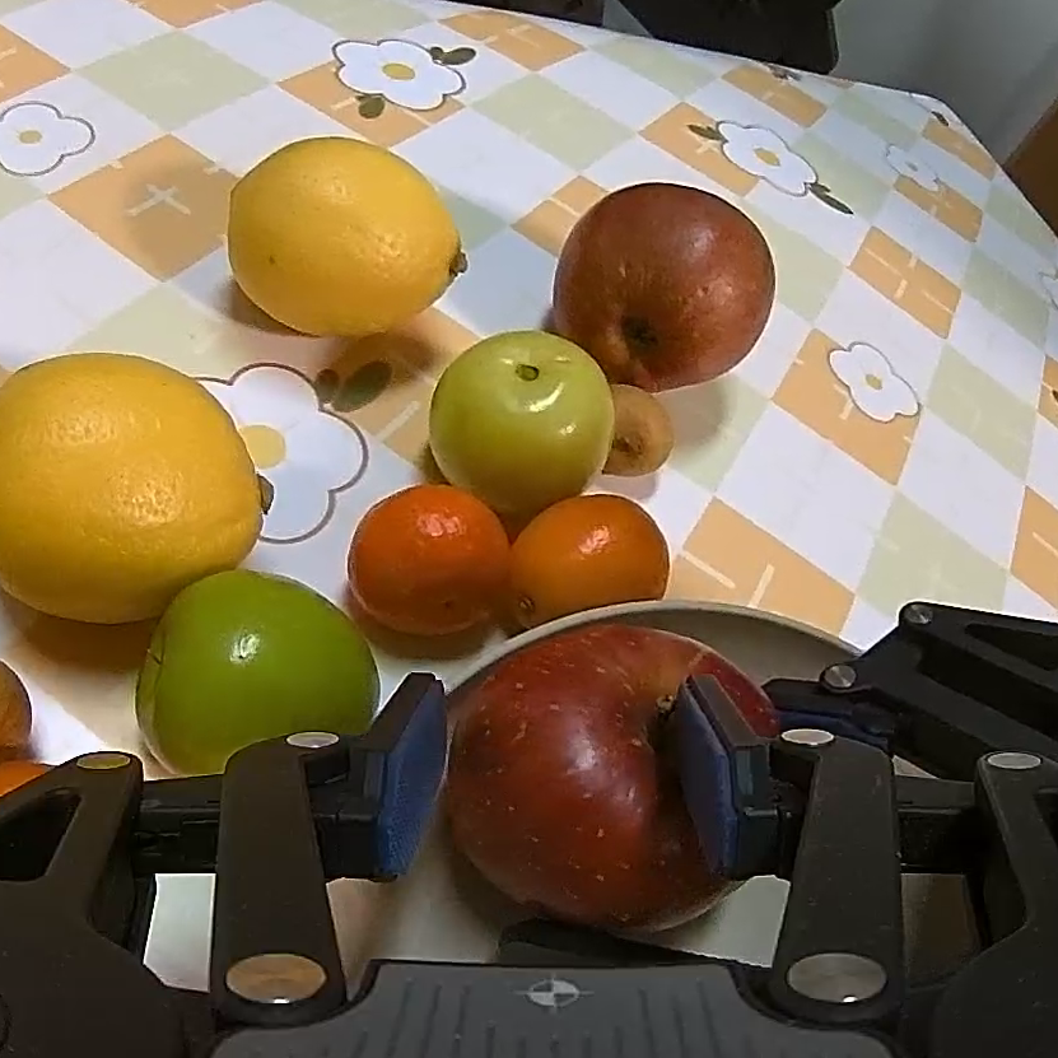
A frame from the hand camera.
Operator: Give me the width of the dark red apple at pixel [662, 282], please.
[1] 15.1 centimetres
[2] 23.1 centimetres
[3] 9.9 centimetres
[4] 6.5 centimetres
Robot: [4]
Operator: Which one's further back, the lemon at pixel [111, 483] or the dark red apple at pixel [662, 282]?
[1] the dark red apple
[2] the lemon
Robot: [1]
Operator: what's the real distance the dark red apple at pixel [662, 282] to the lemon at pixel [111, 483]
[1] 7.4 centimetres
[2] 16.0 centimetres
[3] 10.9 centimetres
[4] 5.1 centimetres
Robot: [2]
